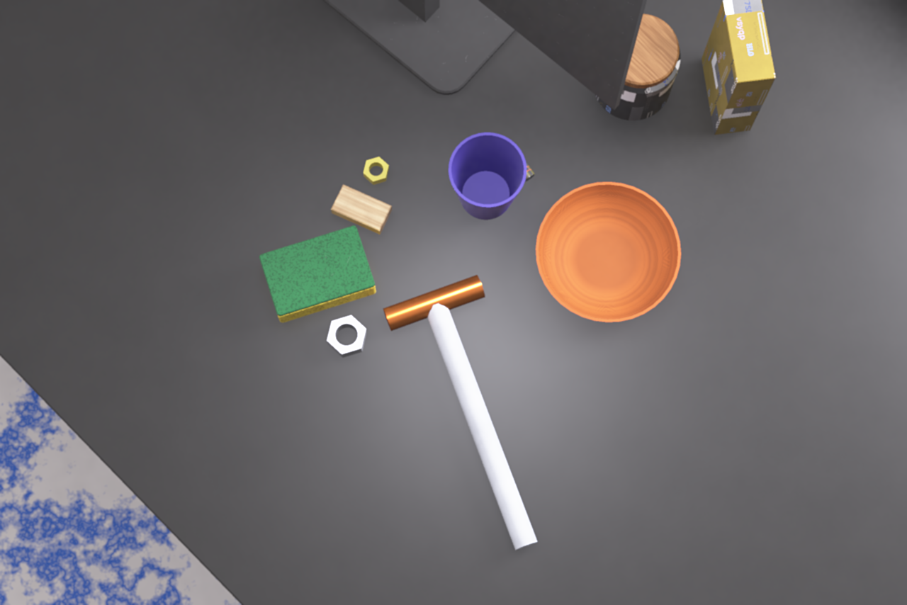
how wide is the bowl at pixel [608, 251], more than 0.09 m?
Yes.
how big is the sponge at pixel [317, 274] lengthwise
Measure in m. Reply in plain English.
That's around 0.11 m.
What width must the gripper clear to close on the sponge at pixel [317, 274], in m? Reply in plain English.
Probably around 0.08 m.
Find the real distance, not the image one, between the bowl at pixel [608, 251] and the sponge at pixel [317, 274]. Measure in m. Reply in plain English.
Roughly 0.32 m in a straight line.
